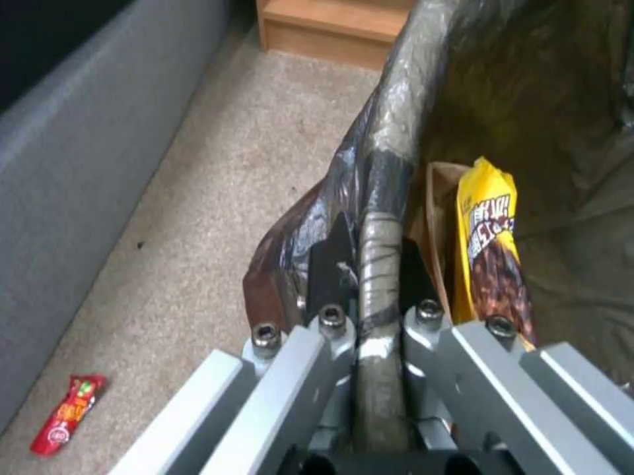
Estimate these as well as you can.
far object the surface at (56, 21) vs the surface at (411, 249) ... the surface at (56, 21)
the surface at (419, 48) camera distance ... 11 cm
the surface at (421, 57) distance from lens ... 10 cm
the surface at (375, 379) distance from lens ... 9 cm
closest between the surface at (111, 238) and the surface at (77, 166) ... the surface at (77, 166)
